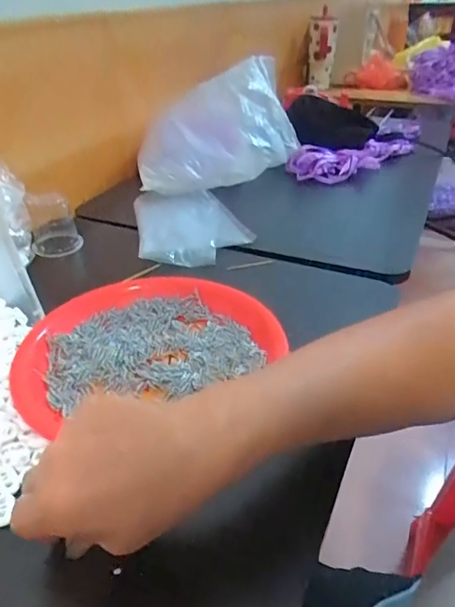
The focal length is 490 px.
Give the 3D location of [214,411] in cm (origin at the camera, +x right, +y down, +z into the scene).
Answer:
(-0.7, 5.8, 26.0)

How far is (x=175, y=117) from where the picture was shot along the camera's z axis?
75.8 cm

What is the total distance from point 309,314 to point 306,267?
0.214 feet

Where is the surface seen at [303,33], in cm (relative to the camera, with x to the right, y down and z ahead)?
(23.0, -81.1, 146.1)

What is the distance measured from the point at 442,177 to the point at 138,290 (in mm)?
2262

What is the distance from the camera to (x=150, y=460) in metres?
0.242

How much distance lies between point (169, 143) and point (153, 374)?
445 mm

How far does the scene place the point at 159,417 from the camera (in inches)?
10.05

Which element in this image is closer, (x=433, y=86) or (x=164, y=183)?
(x=164, y=183)

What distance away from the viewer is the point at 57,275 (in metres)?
0.695

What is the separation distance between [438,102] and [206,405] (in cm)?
166.1

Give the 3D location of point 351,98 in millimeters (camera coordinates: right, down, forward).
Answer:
(429, -708, 1678)

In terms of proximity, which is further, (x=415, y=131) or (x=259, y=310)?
(x=415, y=131)

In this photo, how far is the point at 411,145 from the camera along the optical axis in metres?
0.999

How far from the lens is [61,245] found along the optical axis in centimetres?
64.0

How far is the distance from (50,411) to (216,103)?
0.574m

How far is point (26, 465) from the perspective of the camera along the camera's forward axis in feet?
1.138

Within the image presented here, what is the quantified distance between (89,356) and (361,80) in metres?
1.508

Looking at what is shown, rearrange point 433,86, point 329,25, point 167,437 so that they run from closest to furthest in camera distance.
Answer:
point 167,437 < point 329,25 < point 433,86

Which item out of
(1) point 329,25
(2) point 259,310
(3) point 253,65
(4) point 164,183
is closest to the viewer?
(2) point 259,310

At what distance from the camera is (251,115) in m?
0.798

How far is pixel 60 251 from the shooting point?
0.638m

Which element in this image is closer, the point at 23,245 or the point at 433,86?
the point at 23,245
